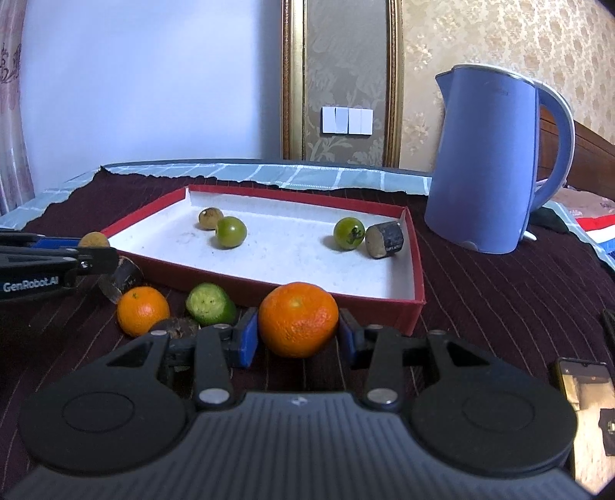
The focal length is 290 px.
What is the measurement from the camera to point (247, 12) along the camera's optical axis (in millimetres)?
750

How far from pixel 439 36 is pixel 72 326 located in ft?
4.19

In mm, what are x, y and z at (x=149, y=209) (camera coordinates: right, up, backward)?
(-197, 46, -338)

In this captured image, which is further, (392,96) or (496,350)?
(392,96)

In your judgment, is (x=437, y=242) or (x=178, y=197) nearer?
(x=437, y=242)

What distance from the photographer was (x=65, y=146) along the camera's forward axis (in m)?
0.90

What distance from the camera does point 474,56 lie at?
2.651ft

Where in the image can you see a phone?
(584,389)

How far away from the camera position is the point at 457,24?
2.443 feet

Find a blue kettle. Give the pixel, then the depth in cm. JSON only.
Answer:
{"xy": [496, 162], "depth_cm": 26.5}

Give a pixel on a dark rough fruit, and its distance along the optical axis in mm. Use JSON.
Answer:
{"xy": [177, 329], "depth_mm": 170}

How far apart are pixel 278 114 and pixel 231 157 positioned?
232mm

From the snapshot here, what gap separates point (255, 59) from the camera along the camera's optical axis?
840 mm

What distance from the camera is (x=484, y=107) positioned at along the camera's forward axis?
0.25 m

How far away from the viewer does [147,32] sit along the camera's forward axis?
74.6 cm

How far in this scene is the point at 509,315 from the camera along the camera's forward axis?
199 millimetres

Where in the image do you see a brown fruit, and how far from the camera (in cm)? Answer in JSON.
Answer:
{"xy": [209, 218], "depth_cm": 33.4}

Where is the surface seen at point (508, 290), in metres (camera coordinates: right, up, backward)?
(0.213, -0.047, -0.232)

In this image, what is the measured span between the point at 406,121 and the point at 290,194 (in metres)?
0.80

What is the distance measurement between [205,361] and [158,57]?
1.15 m

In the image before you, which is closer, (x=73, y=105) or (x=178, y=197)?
(x=178, y=197)
